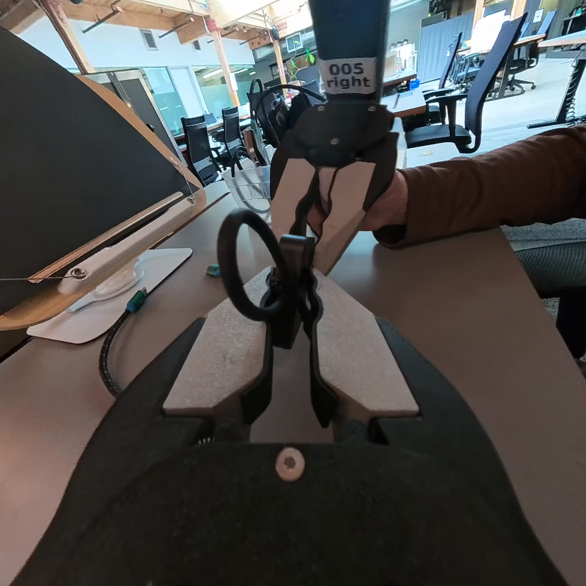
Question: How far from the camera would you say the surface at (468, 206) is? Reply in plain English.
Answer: It's about 11.3 inches away.

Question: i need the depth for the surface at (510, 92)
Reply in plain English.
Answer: Around 178.0 inches.

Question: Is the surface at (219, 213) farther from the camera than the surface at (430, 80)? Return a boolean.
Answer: False

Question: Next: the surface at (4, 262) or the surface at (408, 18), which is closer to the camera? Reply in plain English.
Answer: Going with the surface at (4, 262).

